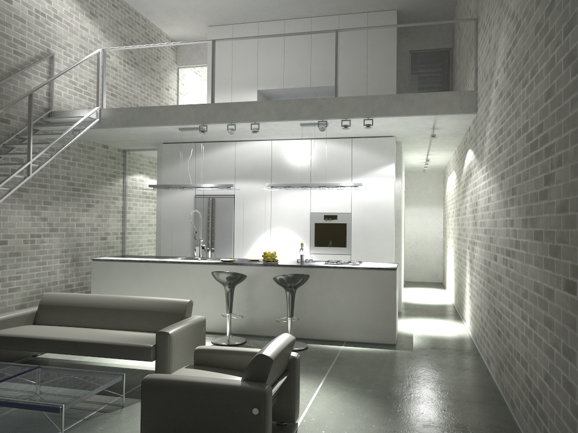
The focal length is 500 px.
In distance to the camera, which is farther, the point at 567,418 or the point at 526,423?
the point at 526,423

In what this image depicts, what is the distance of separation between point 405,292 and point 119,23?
831 centimetres

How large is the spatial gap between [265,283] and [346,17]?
6.60 meters

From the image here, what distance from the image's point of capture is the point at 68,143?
282 inches

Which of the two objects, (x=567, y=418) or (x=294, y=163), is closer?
(x=567, y=418)

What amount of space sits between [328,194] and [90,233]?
439cm

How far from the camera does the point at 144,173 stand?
10033mm

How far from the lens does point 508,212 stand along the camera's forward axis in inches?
172

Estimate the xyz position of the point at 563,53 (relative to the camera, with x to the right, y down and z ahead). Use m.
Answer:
(1.53, -0.92, 2.80)

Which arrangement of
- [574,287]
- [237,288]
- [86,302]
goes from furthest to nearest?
1. [237,288]
2. [86,302]
3. [574,287]

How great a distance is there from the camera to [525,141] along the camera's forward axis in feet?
12.2

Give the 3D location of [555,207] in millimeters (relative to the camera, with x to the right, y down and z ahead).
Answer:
(1557, -51, 2923)

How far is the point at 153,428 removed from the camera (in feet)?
10.2

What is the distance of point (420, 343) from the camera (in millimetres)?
6485

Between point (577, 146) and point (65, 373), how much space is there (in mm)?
4043

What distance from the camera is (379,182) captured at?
829cm

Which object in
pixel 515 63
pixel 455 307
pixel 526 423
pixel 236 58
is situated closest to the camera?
pixel 526 423

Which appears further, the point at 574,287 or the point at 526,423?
the point at 526,423

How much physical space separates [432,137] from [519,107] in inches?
144

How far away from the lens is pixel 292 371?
3.74 meters

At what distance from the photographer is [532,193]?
3487 mm

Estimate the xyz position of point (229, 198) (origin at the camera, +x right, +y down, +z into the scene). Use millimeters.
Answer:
(-1054, -315, 8862)

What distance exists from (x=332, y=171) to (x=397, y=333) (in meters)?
2.91
